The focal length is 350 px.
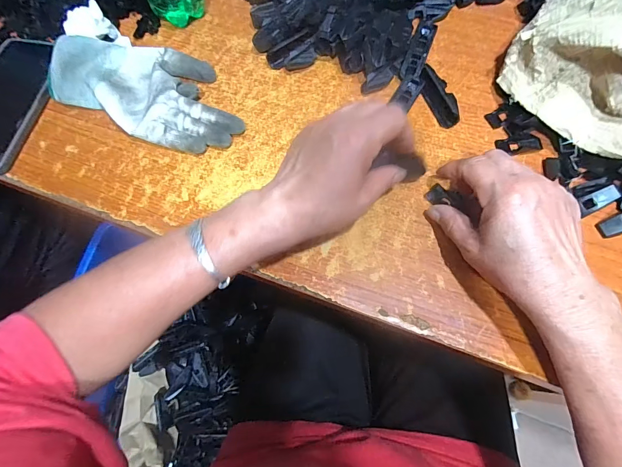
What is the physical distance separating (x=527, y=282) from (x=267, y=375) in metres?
0.31

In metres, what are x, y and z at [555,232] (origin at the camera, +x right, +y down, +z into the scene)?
(0.168, 0.000, 0.238)

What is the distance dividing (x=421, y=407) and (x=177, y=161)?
0.41 metres

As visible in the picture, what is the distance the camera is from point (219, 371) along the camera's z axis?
0.72 m

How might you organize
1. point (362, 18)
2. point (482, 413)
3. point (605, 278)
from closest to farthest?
point (605, 278), point (362, 18), point (482, 413)

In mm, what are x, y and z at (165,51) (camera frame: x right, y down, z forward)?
(-157, -195, 373)

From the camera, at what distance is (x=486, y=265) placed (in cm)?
25.8

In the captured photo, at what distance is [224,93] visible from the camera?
382 millimetres

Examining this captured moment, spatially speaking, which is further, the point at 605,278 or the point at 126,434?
the point at 126,434

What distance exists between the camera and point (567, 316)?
0.23 metres

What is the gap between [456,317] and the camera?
291 mm

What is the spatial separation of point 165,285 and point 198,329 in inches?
22.63

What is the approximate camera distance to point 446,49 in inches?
15.51

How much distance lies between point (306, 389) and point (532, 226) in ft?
0.97

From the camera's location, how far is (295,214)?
25.0 centimetres

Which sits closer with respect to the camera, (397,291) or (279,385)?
(397,291)

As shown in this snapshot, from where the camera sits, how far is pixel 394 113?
0.26m

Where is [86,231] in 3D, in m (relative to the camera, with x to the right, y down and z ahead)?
(-0.411, -0.004, 0.633)

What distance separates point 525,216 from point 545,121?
0.477ft

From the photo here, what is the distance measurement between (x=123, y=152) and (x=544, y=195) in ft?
1.24

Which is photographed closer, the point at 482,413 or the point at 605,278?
the point at 605,278

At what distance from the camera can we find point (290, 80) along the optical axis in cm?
38.4

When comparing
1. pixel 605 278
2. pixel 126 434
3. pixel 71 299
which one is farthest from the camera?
pixel 126 434
